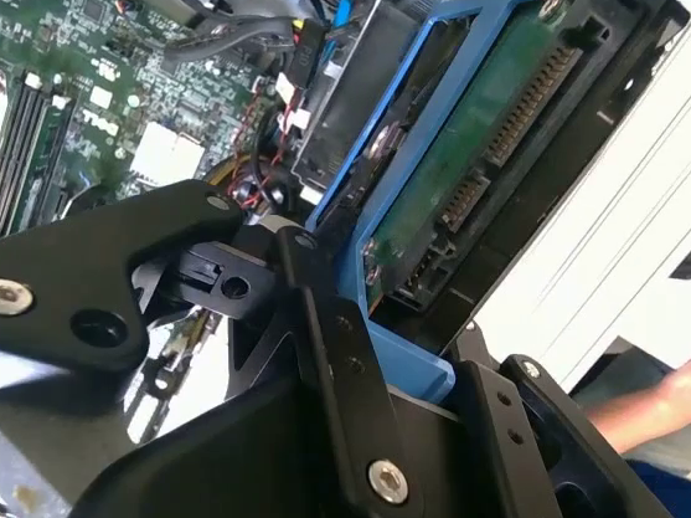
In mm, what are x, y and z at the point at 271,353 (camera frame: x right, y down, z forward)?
(-14, 18, 94)

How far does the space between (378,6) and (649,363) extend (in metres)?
0.72

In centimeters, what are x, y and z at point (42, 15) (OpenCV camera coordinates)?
(-21.0, -16.8, 34.6)

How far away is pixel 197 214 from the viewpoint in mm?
100

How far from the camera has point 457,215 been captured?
10.8 cm

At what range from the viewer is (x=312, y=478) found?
6.5 cm

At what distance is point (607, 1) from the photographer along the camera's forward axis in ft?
0.31

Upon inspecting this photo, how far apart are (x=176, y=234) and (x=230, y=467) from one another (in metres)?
0.05

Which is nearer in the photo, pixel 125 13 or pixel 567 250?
pixel 125 13

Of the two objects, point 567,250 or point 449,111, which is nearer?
point 449,111

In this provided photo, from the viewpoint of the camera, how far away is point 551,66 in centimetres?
9.9

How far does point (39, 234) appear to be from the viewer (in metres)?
0.07

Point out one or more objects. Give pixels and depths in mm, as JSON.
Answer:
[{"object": "disk", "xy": [470, 178], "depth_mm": 107}]

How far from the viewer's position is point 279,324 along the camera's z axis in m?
0.09

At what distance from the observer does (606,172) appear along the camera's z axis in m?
0.42

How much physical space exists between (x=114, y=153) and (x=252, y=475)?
377 millimetres

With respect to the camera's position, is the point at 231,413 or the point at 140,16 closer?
the point at 231,413

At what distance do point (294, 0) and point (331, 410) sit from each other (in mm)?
351
